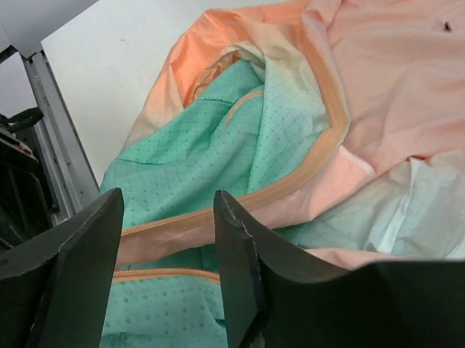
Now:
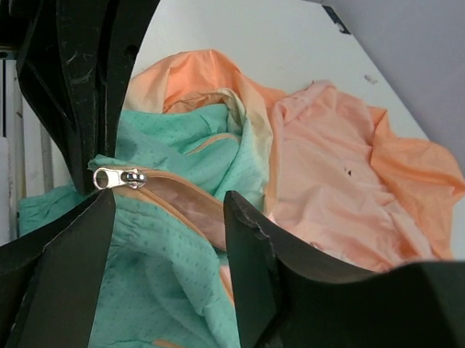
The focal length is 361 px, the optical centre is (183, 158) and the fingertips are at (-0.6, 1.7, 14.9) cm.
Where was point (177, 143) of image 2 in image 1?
[199, 140]
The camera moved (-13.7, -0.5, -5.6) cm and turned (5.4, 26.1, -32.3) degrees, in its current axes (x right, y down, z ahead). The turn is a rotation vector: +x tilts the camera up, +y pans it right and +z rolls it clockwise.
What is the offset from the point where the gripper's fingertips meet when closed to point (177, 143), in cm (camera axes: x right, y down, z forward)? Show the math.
Match in image 1: (199, 140)
Lens distortion: small
Without the rotation = (199, 140) rotated by (-5.4, -26.1, 32.3) degrees = (33, 136)
Disparity in x = 33 - 177 = -144 px
Pixels from centre = 33 - 183 = -150 px
Depth = (focal length · move right - pixels from centre · move ahead) / disparity = (361 · (-13.7) - (-150) · (-5.6)) / (-144) = (-4945.7 - 840) / (-144) = -5785.7 / (-144) = 40.2 cm
Right of the camera = (x - centre x) · depth / focal length = (177 - 183) · 40.2 / 361 = -0.7 cm
Down from the camera = (y - centre y) · depth / focal length = (143 - 158) · 40.2 / 361 = -1.7 cm
Offset = (right, down, depth) - fingertips = (-0.7, -1.7, 40.2) - (-0.6, 1.7, 14.9) = (-0.1, -3.4, 25.3) cm
Would closing now pinch that exact spot? no
